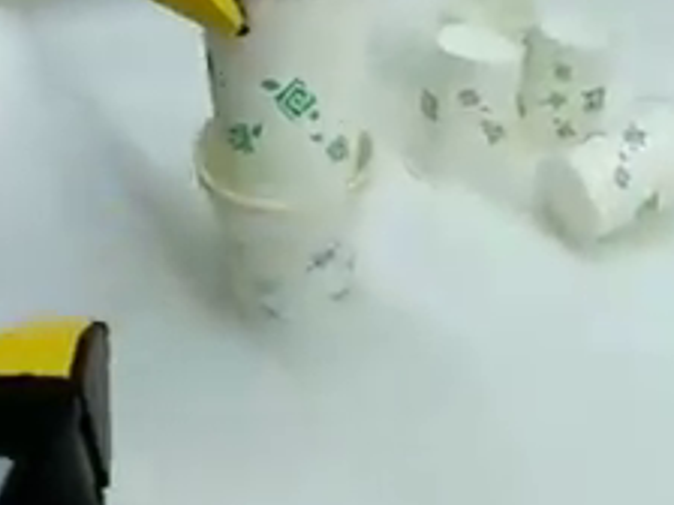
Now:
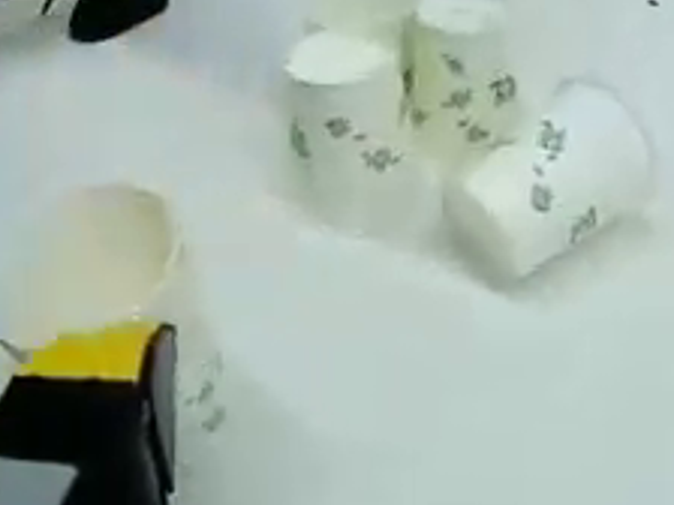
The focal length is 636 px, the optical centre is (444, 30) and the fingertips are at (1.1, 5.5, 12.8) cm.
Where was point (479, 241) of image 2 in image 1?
[566, 205]
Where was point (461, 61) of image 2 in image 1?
[569, 69]
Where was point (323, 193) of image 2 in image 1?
[442, 148]
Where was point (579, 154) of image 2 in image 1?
[653, 151]
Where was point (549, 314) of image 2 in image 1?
[615, 275]
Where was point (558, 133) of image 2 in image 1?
[640, 132]
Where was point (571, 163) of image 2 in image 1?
[647, 156]
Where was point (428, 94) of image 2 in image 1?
[533, 91]
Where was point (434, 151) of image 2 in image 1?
[530, 136]
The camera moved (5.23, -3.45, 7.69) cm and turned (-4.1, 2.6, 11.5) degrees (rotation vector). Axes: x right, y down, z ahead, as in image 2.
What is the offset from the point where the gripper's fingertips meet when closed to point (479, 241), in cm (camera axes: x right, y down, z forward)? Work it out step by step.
In image 1: (566, 205)
Lens distortion: small
With the camera's turn undone = (566, 205) rotated by (4.1, -2.6, -11.5) degrees = (562, 132)
Shift in y = 132 − 241 = -109 px
Pixels from centre = 132 − 30 = 102 px
Depth = (focal length × move down − pixels from centre × move ahead) / shift = (636 × (-3.45) − 102 × 7.69) / (-109) = (-2194.2 − 784.38) / (-109) = -2978.58 / (-109) = 27.3 cm
Right of the camera ≈ 1.6 cm
Down from the camera ≈ 9.5 cm
Offset = (right, down, depth) − fingertips = (1.6, 9.5, 27.3) − (1.1, 5.5, 12.8) = (0.5, 4.0, 14.5) cm
Between the fingers? no
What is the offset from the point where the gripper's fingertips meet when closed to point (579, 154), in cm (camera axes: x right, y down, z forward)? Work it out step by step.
In image 1: (653, 151)
Lens distortion: small
With the camera's turn undone = (653, 151) rotated by (4.1, -2.6, -11.5) degrees = (635, 63)
Shift in y = 63 − 154 = -91 px
Pixels from centre = 63 − 30 = 33 px
Depth = (focal length × move down − pixels from centre × move ahead) / shift = (636 × (-3.45) − 33 × 7.69) / (-91) = (-2194.2 − 253.77) / (-91) = -2447.97 / (-91) = 26.9 cm
Right of the camera ≈ 5.9 cm
Down from the camera ≈ 5.4 cm
Offset = (right, down, depth) − fingertips = (5.9, 5.4, 26.9) − (1.1, 5.5, 12.8) = (4.8, -0.1, 14.1) cm
Between the fingers? no
